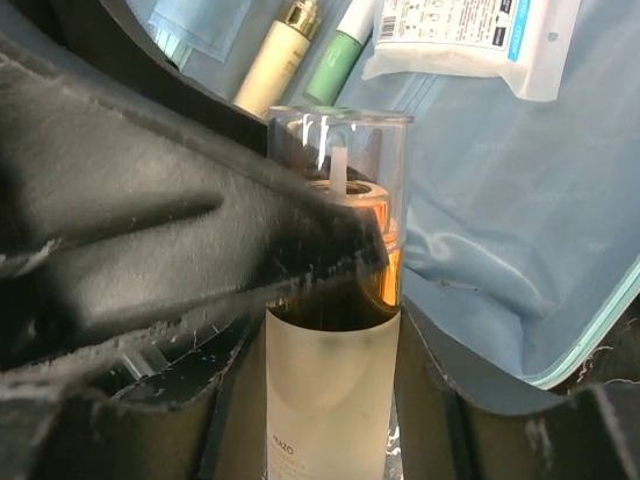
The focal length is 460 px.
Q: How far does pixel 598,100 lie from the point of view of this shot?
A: 34.5 centimetres
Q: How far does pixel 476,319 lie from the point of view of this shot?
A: 35.3 centimetres
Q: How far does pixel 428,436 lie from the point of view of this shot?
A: 7.3 centimetres
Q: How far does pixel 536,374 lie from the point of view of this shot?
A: 28.4 centimetres
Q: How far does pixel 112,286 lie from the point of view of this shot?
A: 9.4 centimetres
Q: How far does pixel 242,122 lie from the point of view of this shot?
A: 13.2 centimetres
